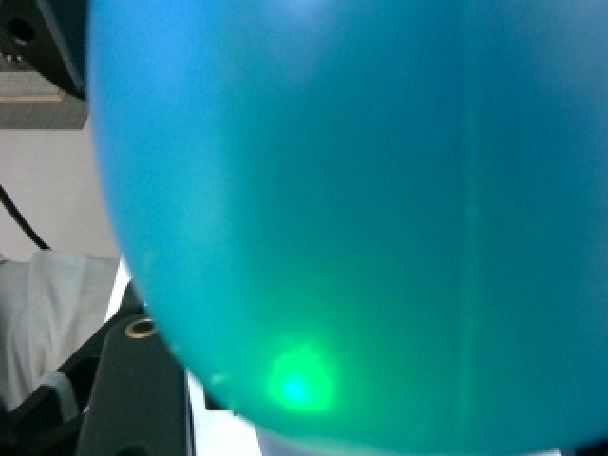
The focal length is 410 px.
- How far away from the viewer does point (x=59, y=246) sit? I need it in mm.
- 1071 millimeters
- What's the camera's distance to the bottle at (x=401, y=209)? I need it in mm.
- 50 millimeters
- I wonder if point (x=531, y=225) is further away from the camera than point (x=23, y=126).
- No
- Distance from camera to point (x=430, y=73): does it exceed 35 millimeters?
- Yes
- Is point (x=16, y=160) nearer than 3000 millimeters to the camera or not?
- Yes
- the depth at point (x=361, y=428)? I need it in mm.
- 61 millimeters
